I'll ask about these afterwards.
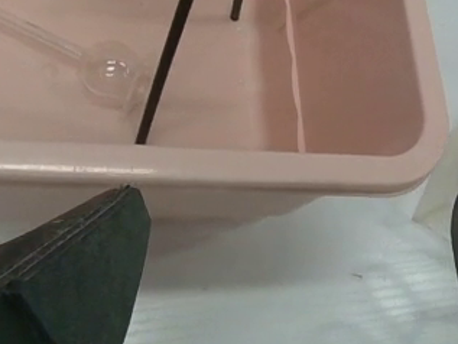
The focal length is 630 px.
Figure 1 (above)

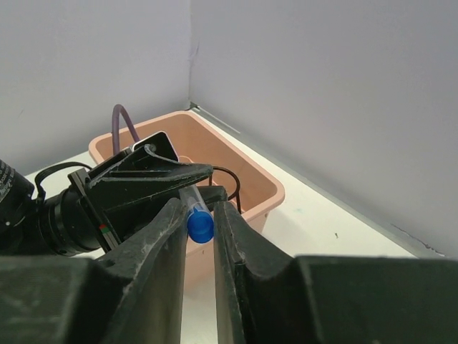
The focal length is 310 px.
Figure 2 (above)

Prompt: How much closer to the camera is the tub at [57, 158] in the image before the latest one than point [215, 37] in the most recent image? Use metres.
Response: 0.564

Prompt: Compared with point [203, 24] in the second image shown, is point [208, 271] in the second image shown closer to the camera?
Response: yep

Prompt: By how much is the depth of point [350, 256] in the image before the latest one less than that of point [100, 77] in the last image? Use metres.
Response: 0.315

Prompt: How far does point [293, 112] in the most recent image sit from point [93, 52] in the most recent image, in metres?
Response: 0.452

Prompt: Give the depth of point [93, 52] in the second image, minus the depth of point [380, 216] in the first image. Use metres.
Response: 0.260

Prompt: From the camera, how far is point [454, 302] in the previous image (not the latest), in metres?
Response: 0.377

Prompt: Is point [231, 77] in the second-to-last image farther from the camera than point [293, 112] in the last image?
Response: nope

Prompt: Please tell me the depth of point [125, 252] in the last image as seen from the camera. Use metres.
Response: 0.083

